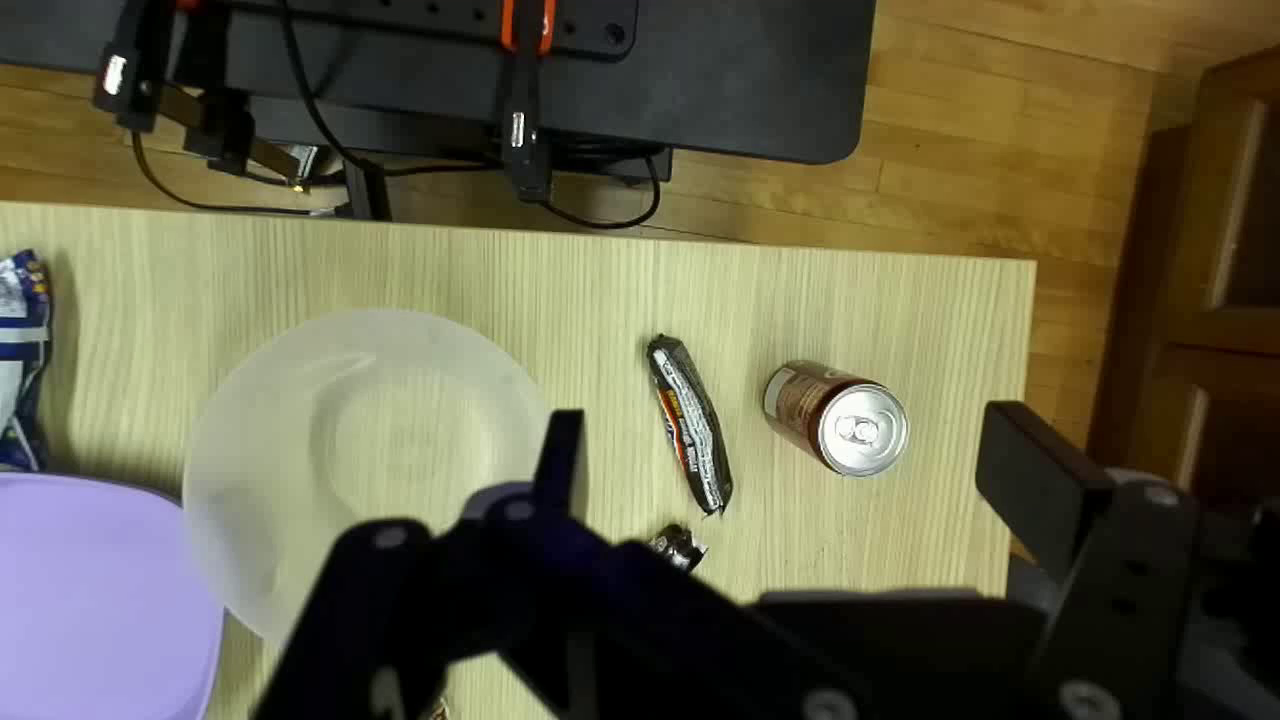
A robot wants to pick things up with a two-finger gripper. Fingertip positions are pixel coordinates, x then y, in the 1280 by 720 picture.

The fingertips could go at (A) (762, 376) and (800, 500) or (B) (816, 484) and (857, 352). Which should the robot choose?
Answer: B

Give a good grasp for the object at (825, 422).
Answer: [[812, 478], [867, 363]]

